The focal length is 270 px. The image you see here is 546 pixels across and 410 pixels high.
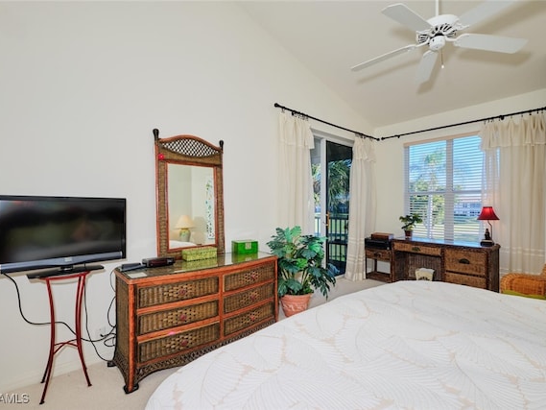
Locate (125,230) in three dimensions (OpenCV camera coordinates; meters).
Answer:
(-1.14, 0.20, 2.06)

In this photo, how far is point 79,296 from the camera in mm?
1809

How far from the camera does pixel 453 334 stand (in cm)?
112

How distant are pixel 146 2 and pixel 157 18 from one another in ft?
0.45

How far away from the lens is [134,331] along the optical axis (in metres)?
1.79

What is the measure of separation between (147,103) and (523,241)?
452 centimetres

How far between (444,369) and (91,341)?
237 cm

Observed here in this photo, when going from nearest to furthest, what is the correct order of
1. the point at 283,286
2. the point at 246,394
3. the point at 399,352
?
the point at 246,394 < the point at 399,352 < the point at 283,286

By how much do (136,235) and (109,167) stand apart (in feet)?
1.96

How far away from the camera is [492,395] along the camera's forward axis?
2.66ft

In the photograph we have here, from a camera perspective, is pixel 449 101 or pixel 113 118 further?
pixel 449 101

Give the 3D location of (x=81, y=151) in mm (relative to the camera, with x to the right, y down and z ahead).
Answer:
(-1453, -406, 2022)

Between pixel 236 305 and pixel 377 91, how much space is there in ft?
11.3

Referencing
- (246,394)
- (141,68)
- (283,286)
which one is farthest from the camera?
(283,286)

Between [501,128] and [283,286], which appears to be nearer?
[283,286]

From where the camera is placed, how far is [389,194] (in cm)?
475

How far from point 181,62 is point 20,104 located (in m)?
1.31

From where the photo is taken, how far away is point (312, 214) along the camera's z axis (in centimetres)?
382

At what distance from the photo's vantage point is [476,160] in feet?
12.7

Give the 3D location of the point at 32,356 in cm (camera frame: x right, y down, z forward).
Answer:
(-168, 106, 186)

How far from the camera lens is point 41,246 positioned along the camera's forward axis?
1.71m

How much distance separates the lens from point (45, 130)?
6.18 ft

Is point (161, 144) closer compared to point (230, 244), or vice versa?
point (161, 144)
